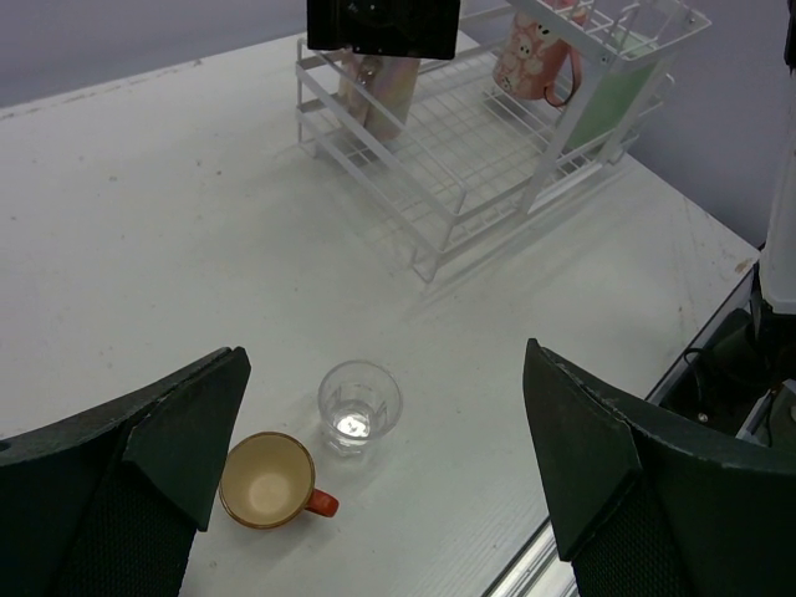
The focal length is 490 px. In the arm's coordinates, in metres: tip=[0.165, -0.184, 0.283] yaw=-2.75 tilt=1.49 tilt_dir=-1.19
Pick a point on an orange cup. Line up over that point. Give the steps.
Orange cup: pixel (266, 488)
Where the gripper would land: (327, 549)
Error right in the image ≈ -0.047 m
Error up in the image ≈ 0.029 m
Image right, in the arm's axes = (cos(yaw), sin(yaw)) = (cos(-2.75), sin(-2.75)) = (-0.924, -0.382)
Image up, in the arm's axes = (-sin(yaw), cos(yaw)) = (0.382, -0.924)
Move = error right · image right + error up · image up = -0.047 · (-0.924, -0.382) + 0.029 · (0.382, -0.924) = (0.055, -0.009) m
New position = tip + move = (0.165, -0.184) + (0.055, -0.009) = (0.220, -0.193) m
Length of the move = √(0.055² + (-0.009)²) = 0.056 m
Lined up before moving (within 0.02 m)? 0.056 ≥ 0.02, so no
